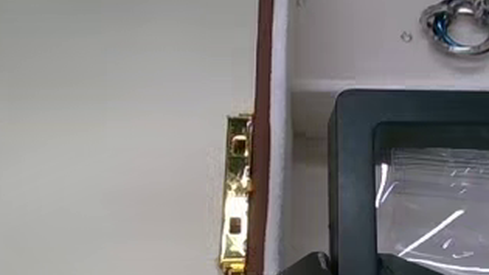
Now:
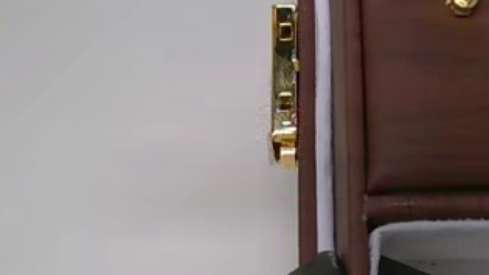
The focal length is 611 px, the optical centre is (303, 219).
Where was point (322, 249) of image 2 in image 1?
on the gripper
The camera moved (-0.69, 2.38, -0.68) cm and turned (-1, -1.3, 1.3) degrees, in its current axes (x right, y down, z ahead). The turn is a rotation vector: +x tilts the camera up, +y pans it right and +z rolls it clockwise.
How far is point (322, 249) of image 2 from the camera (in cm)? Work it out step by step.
Match in image 1: it moves with the camera, so can't triangulate
Estimated depth ≈ 9.1 cm
